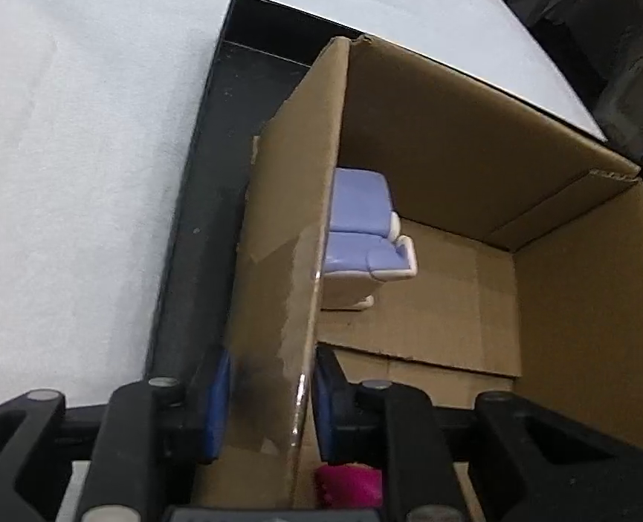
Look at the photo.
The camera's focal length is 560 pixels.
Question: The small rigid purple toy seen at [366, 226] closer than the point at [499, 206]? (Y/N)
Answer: Y.

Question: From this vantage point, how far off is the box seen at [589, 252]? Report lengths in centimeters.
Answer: 23.1 centimeters.

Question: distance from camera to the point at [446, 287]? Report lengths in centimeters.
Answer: 25.6 centimeters.

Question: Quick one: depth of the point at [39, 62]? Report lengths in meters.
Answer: 0.212 meters.

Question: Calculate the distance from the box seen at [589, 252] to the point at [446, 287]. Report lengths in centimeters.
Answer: 7.0 centimeters.

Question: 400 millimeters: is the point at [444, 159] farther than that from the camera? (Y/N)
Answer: N.

